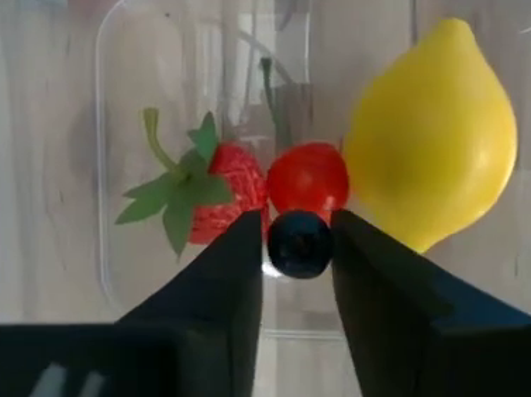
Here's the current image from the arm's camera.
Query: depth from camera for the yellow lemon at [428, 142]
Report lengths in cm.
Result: Around 12.0 cm
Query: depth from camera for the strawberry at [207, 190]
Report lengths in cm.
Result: Around 14.1 cm
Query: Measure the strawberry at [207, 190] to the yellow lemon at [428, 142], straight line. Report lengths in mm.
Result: Around 66 mm
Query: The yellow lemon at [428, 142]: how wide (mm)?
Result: Around 49 mm
